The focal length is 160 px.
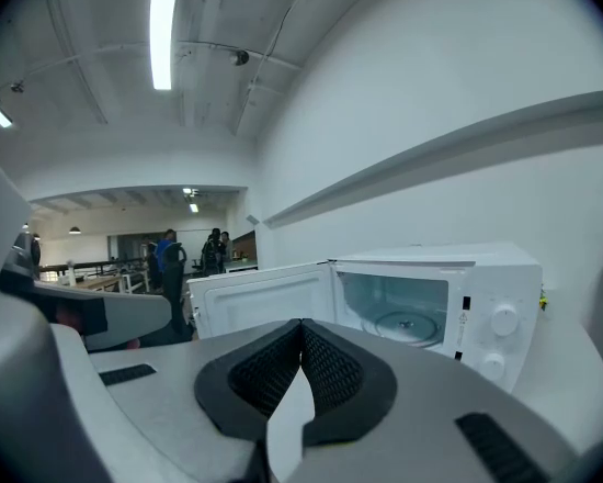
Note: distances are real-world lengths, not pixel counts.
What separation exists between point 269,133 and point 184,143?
1.453 m

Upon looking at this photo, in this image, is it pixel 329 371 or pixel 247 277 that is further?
pixel 247 277

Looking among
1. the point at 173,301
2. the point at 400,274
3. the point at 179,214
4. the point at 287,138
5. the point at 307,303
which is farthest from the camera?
the point at 179,214

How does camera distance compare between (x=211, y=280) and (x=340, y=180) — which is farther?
(x=340, y=180)

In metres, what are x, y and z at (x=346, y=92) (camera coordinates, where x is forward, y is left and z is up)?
(0.964, -0.341, 1.115)

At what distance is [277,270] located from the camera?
1.257ft

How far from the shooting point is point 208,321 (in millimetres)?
316

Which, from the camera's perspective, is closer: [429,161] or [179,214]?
[429,161]

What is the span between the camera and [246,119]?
7.453ft

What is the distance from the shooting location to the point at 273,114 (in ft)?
6.775

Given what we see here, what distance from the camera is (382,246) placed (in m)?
1.099

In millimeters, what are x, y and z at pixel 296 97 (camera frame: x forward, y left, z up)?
(1532, 61, 1652)

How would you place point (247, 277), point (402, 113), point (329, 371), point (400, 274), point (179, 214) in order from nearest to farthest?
point (329, 371) → point (400, 274) → point (247, 277) → point (402, 113) → point (179, 214)

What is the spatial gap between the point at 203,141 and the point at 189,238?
287.0 centimetres

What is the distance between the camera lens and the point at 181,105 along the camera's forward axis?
1.747 meters

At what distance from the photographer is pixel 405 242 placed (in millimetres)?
947

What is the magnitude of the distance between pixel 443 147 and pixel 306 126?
4.100 feet

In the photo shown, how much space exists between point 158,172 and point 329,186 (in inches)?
102.50

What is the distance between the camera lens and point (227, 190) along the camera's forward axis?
2.827m

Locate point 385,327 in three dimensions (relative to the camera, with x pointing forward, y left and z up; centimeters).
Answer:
(41.1, -23.4, -24.4)

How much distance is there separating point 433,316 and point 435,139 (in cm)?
79.1

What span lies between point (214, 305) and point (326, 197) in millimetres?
1412

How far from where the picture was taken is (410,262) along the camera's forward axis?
0.272 meters
